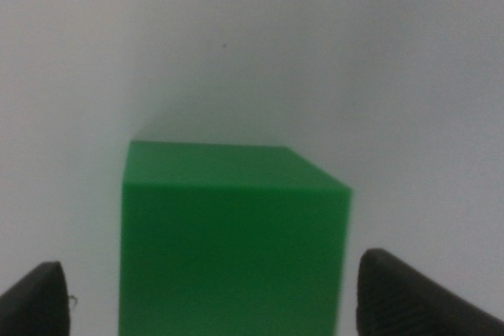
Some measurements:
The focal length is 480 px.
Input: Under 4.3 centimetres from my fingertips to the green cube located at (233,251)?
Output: yes
